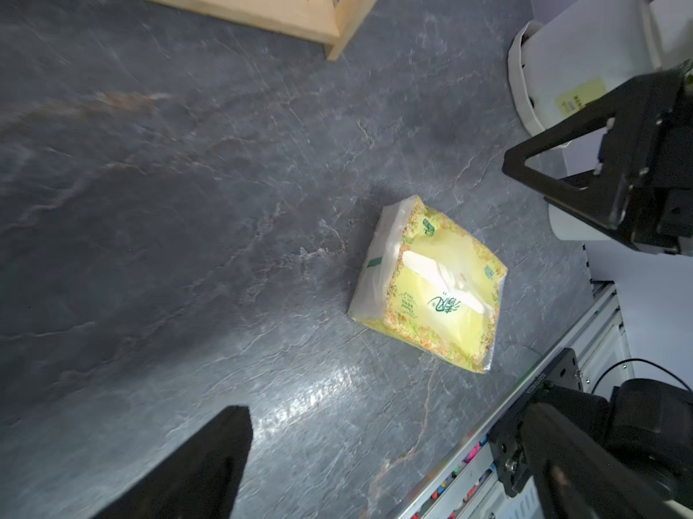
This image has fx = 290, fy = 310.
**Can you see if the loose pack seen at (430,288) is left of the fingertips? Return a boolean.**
False

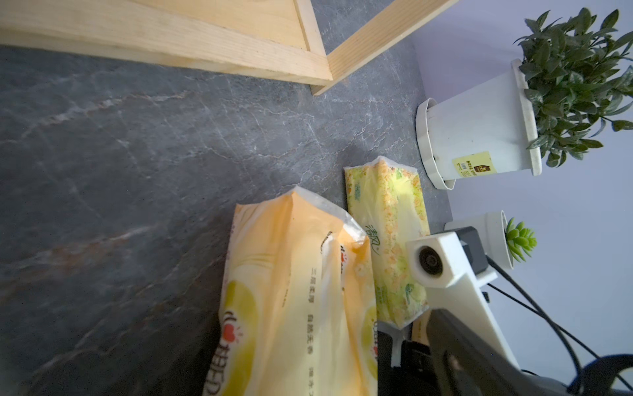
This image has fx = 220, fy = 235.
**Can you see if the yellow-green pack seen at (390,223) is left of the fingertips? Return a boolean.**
False

